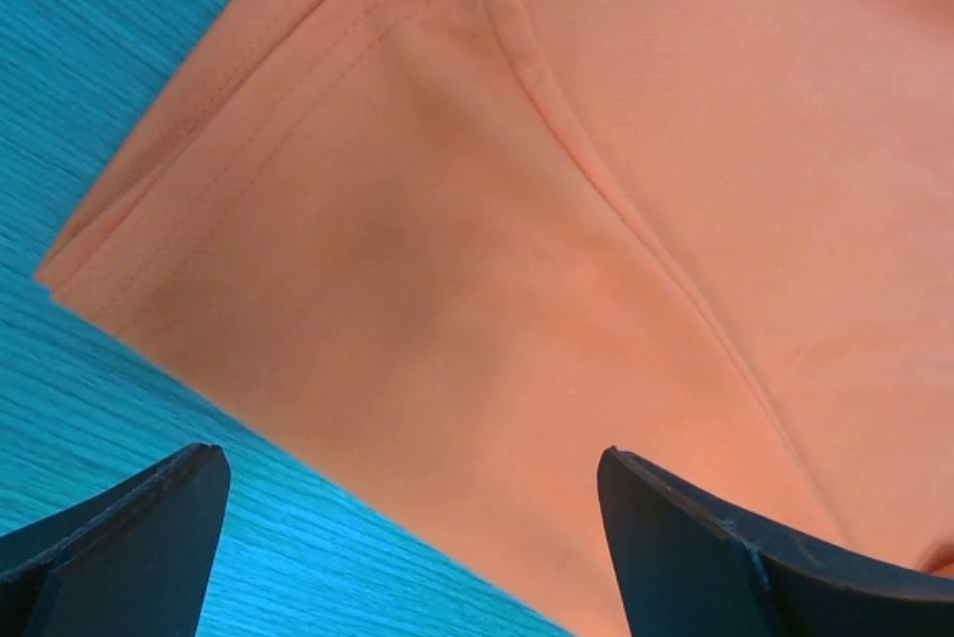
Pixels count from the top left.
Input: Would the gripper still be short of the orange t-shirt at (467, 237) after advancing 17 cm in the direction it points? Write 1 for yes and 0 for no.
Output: 0
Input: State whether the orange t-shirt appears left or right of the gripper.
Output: Right
